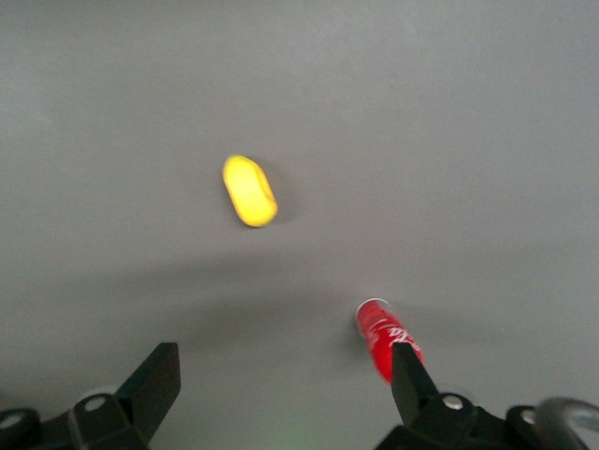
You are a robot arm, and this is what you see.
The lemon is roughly 5.1 cm across.
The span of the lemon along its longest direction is 8.4 cm.
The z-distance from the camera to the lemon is 38.6 cm.
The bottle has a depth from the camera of 39.4 cm.
